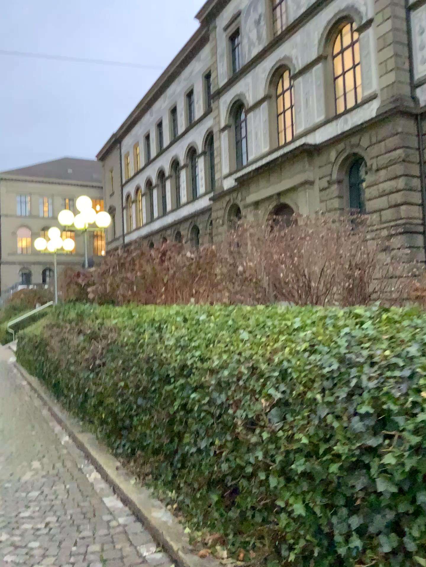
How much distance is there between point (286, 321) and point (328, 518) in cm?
123

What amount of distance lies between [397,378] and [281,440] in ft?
2.25

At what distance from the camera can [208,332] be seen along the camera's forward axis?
3.45 meters

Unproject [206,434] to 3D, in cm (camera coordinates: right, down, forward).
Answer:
(-4, 100, 300)

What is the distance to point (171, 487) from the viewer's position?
3357mm

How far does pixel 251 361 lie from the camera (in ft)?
9.06

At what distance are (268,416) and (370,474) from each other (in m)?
0.69

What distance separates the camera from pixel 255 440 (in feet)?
7.97

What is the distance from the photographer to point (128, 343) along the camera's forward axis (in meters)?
4.45

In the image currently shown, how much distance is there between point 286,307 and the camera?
3225 mm

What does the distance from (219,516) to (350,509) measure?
108 centimetres

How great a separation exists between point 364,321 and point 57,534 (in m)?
2.37

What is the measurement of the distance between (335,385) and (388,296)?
69 centimetres

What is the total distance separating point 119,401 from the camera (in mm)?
4523

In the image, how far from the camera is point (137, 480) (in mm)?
3863

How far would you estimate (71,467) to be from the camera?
175 inches

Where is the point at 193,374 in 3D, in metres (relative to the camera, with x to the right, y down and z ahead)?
(-0.13, 0.68, 3.27)

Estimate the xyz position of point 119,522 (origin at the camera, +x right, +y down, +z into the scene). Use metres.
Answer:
(-0.63, 1.68, 3.21)
